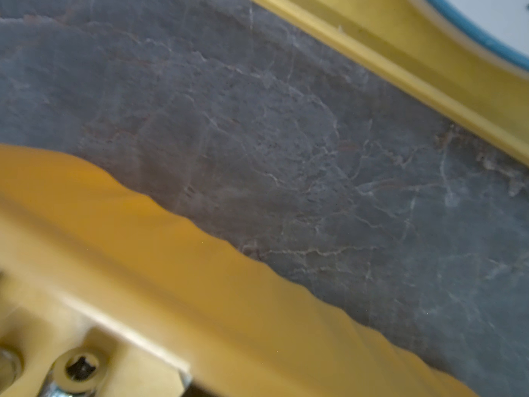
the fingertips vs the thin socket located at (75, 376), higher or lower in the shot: higher
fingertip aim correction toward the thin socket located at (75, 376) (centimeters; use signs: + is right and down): [-7, 1]
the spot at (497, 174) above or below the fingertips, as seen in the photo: above
